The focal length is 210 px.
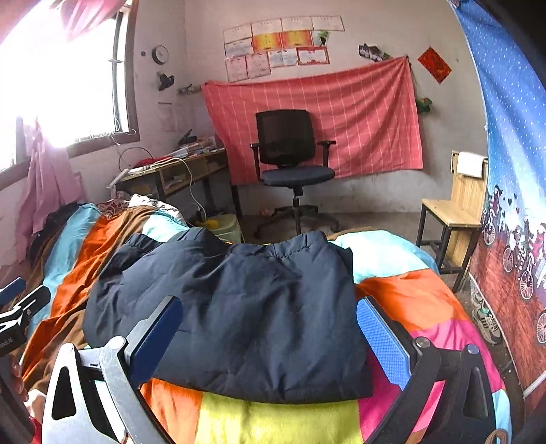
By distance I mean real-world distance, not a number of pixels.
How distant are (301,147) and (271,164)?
283 mm

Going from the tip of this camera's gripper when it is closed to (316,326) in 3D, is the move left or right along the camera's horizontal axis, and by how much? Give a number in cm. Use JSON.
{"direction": "right", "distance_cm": 5.6}

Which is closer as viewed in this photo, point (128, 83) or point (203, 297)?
point (203, 297)

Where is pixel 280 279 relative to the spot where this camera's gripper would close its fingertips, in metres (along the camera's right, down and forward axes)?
(0.016, 0.023, 0.173)

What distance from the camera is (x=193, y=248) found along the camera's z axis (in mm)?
329

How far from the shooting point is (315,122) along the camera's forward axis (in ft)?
5.051

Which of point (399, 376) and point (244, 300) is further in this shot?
point (244, 300)

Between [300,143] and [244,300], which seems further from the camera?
[300,143]

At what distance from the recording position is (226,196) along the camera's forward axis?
204.8 centimetres

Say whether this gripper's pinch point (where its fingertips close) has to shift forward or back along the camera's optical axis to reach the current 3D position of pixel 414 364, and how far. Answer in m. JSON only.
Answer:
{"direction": "back", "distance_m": 0.075}

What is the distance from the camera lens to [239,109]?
1.559 meters

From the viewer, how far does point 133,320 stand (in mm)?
252

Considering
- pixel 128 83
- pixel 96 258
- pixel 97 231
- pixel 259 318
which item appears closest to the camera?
pixel 259 318

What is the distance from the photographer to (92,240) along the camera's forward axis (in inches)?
23.15

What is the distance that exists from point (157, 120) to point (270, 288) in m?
1.636

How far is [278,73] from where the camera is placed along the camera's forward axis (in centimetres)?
142.0

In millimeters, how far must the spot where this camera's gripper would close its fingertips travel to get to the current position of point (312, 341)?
134

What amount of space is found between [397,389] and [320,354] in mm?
144

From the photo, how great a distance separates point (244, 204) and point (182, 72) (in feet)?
4.978

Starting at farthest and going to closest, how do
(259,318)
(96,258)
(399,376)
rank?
(96,258) → (259,318) → (399,376)

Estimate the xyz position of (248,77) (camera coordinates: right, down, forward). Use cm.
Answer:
(-17.9, -144.3, 147.6)

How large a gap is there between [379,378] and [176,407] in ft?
0.970

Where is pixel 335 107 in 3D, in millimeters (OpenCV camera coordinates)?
(556, -1091, 1445)

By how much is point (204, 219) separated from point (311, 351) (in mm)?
1007

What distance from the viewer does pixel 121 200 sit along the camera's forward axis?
2.798ft

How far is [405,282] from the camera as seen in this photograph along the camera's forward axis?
37.2 centimetres

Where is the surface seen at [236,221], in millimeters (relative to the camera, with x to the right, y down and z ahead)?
(-185, -98, 1198)
